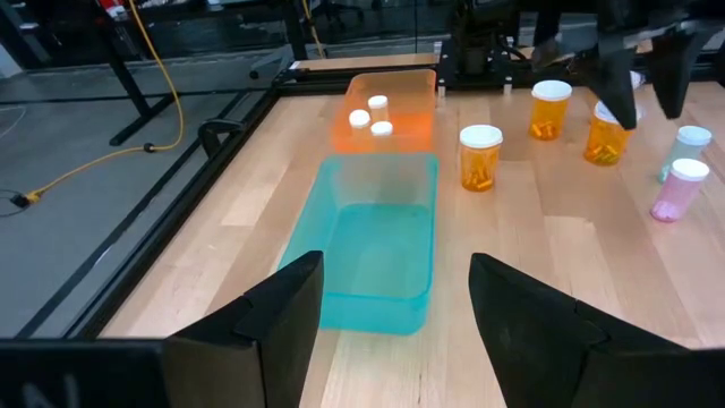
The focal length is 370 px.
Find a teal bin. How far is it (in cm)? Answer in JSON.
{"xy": [374, 255], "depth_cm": 38.6}
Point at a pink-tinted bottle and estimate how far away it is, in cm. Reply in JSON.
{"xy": [680, 186], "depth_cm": 33.8}
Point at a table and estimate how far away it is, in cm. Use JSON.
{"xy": [515, 272], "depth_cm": 9.0}
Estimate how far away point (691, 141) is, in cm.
36.4
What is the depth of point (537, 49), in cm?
35.4
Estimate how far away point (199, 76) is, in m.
3.232
